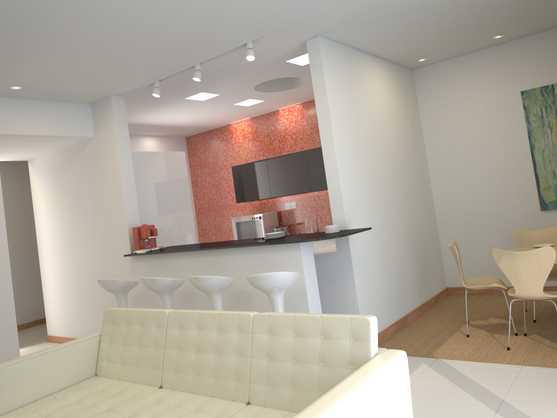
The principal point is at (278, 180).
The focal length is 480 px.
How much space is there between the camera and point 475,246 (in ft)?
21.1

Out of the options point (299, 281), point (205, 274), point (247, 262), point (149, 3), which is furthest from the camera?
point (205, 274)

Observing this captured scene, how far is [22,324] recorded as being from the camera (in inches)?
337

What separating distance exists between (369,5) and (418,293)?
3.46m

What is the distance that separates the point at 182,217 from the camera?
6.86 metres

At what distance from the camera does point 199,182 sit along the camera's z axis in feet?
31.5

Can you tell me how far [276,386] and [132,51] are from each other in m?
3.37

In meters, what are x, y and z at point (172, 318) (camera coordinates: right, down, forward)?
(-0.72, 0.94, 3.30)

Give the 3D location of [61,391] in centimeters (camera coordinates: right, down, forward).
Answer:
(-155, 150, 344)

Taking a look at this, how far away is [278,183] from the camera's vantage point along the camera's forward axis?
796cm

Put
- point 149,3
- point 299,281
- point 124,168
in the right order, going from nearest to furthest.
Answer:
1. point 149,3
2. point 299,281
3. point 124,168

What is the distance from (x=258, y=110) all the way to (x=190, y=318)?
547 cm

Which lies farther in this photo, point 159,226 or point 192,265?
point 159,226

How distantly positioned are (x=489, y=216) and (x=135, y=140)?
605cm

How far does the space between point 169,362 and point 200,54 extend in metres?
3.07

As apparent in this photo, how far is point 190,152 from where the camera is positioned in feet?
31.9

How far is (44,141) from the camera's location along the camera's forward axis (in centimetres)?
610

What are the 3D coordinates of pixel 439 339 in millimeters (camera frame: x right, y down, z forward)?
(1608, 1587, 4800)

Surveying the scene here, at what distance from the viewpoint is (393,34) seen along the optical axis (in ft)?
17.1

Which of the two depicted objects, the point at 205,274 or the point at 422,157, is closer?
the point at 205,274

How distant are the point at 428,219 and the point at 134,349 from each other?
172 inches

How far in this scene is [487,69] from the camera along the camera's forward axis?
20.5 feet

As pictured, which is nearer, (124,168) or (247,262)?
(247,262)
